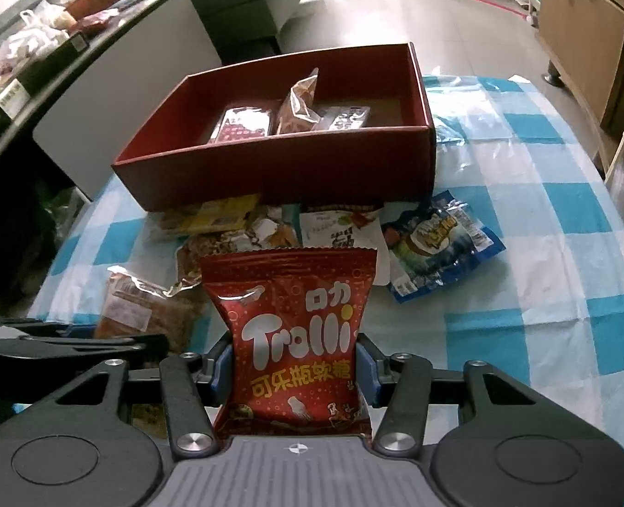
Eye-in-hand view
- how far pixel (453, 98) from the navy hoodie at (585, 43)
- Not in view.
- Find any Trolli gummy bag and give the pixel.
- (294, 341)
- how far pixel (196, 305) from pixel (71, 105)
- 46.6 centimetres.
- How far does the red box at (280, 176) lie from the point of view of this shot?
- 26.0 centimetres.
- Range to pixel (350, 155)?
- 23.3 centimetres.
